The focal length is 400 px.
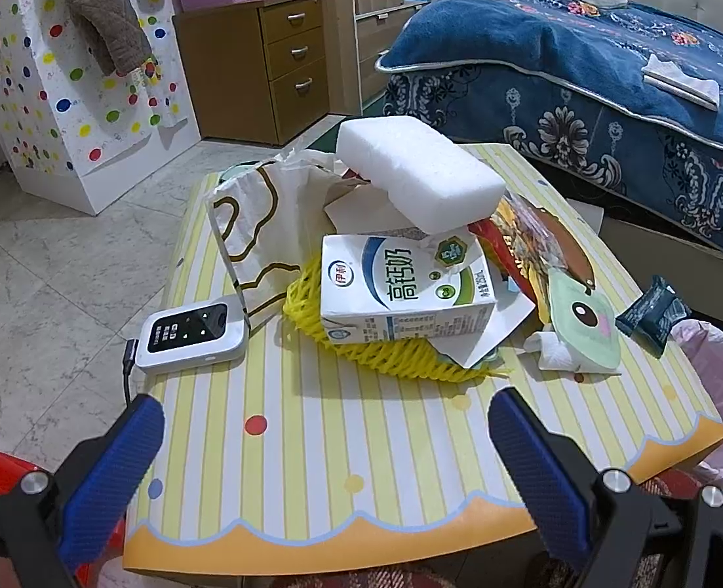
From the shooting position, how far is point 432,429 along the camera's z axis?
0.823 feet

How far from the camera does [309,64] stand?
1418 mm

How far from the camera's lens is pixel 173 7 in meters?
1.171

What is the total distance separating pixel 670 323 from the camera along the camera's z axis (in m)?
0.283

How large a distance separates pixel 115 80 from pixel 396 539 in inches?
60.57

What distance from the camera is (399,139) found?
0.249m

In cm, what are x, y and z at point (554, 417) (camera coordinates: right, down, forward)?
(13.7, 8.6, 25.1)

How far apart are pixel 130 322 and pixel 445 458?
0.908 meters

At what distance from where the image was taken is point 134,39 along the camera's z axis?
3.085ft

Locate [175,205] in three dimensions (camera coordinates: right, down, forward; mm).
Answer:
(-624, -301, 1243)

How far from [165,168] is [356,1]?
1.056 meters

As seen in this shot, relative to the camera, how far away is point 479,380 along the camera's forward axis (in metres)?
0.276

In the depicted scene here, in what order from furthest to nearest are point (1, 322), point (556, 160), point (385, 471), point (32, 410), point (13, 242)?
point (13, 242) → point (1, 322) → point (32, 410) → point (556, 160) → point (385, 471)

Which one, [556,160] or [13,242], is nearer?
[556,160]

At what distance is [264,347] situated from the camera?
301 millimetres

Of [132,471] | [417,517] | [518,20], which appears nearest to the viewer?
[132,471]

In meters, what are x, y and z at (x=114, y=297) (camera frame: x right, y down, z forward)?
(-0.668, 0.011, 0.951)

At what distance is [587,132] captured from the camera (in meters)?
0.558

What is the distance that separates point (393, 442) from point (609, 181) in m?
0.619

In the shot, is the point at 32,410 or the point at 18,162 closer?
the point at 32,410

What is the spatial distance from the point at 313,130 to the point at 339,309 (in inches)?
59.92

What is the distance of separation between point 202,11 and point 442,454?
1.589 metres

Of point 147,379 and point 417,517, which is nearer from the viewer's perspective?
point 417,517
